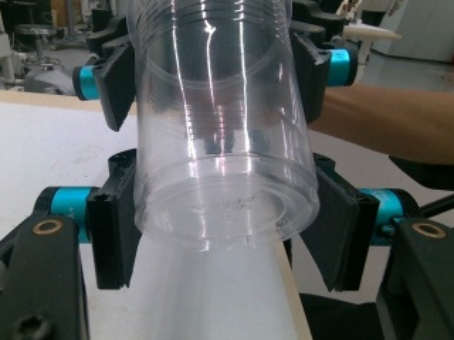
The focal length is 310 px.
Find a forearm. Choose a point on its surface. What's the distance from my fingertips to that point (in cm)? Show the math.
Where the fingertips would meet: pixel (216, 190), depth ≈ 11.4 cm
Forearm: pixel (423, 126), depth ≈ 31.6 cm
Ahead = object depth - fingertip depth = 31.6 - 11.4 = 20.2 cm
Right of the fingertips ≈ 23.2 cm
Down from the fingertips ≈ -5.2 cm
Distance = sqrt(ahead^2 + right^2 + down^2) = sqrt(20.2^2 + 23.2^2 + (-5.2)^2) = 31.2 cm
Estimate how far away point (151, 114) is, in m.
0.093
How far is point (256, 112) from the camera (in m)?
0.083
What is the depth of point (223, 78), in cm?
8.5
